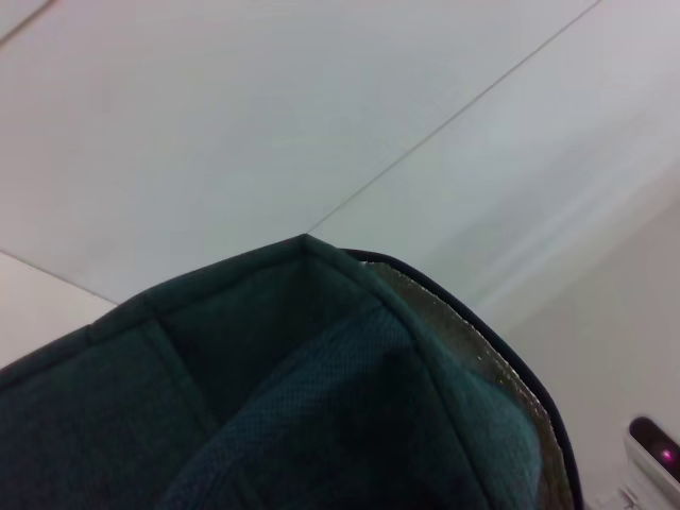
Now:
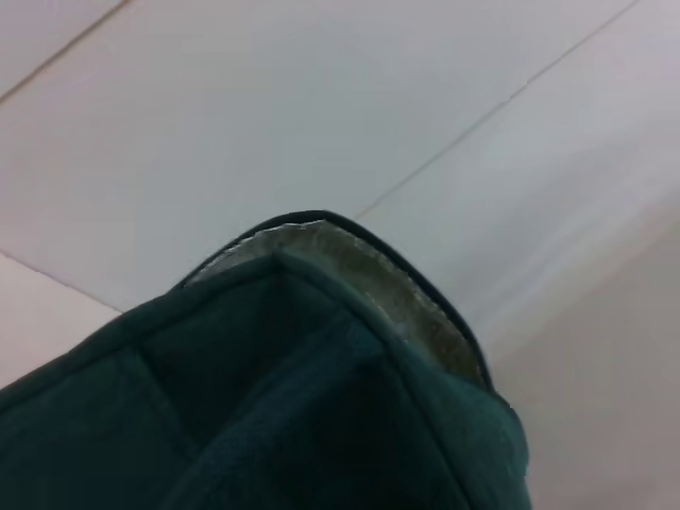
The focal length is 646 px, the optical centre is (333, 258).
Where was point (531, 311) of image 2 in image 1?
[519, 294]
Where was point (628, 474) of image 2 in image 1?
[612, 455]
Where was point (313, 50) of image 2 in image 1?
[297, 23]
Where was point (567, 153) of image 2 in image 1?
[559, 134]
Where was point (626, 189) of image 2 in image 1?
[617, 171]
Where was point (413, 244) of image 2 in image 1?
[401, 228]
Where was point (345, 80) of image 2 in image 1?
[331, 55]
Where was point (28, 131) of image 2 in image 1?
out of view
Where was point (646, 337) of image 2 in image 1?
[632, 319]
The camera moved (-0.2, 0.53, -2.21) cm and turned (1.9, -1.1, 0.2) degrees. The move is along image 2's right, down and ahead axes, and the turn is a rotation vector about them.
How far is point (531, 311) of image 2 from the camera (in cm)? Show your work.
Same point in image 1: (519, 294)
Lens distortion: small
With the camera's turn undone = (519, 294) rotated by (-1.9, 1.1, -0.2) degrees = (533, 315)
Parallax in y = 315 - 311 = 4 px, too small to triangulate
Estimated depth ≈ 137.6 cm
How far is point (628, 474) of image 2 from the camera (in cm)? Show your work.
Same point in image 1: (612, 455)
Lens distortion: small
With the camera's turn undone = (612, 455) rotated by (-1.9, 1.1, -0.2) degrees = (631, 479)
Parallax in y = 479 - 474 = 5 px, too small to triangulate
Estimated depth ≈ 150.4 cm
